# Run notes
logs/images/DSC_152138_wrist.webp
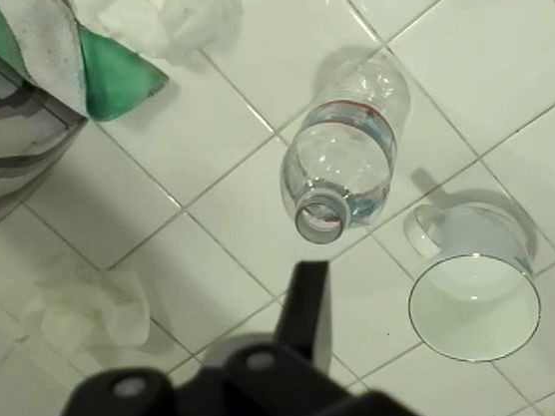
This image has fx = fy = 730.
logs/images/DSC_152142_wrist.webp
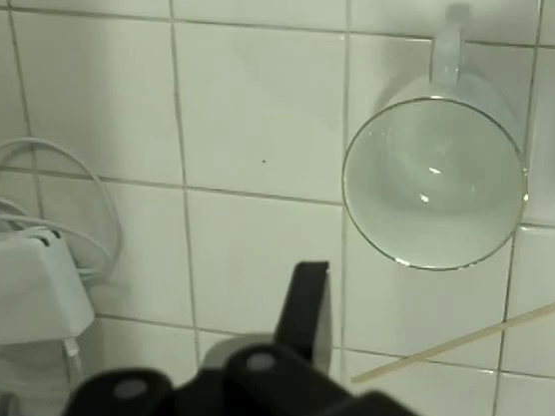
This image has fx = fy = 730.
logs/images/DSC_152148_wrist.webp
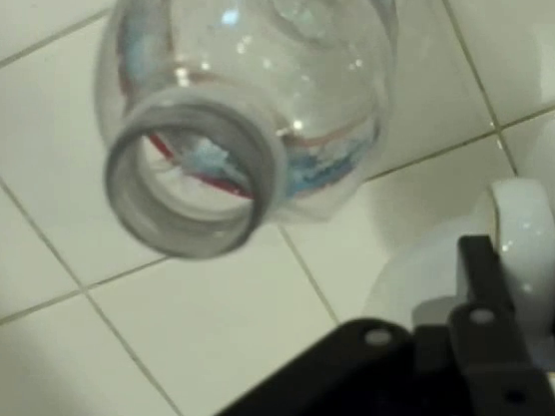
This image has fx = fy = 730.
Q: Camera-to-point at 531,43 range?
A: 280 mm
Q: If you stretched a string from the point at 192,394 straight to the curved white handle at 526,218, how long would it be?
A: 295 mm
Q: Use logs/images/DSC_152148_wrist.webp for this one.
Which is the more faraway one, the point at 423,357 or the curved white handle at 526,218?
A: the curved white handle at 526,218
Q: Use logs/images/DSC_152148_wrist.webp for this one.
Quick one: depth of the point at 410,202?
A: 326 mm
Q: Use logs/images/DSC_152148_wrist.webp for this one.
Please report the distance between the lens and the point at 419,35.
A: 290 mm
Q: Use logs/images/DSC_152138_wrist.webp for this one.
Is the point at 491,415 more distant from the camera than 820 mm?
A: no
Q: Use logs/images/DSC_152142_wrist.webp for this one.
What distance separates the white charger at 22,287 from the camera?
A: 540 mm
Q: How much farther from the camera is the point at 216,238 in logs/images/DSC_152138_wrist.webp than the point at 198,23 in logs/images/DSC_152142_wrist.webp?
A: 172 mm
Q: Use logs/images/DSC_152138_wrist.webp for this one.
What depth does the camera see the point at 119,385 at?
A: 112 mm
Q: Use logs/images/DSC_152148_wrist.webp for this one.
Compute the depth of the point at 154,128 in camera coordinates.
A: 116 mm
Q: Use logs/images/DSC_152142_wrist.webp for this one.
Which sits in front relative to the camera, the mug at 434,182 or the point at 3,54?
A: the mug at 434,182
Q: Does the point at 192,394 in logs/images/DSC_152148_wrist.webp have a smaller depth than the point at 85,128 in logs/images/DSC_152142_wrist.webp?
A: yes
